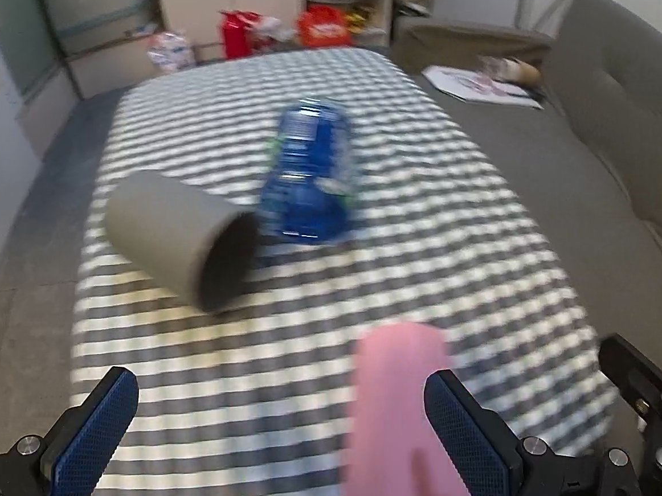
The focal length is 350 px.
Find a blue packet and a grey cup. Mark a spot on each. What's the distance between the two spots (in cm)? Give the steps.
Blue packet: at (310, 178), depth ≈ 20.8 cm
Grey cup: at (184, 246), depth ≈ 18.5 cm
Offset in the image plane ≈ 8.2 cm
Depth offset = 20.8 − 18.5 = 2.3 cm
Straight-line distance = √(offset in the image plane² + depth offset²) = √(8.2² + 2.3²) = 8.5 cm
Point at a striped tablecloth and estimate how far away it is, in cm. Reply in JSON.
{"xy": [236, 423], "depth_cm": 19.3}
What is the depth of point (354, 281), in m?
0.241
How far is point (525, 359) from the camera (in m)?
0.195
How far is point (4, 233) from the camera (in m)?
1.011
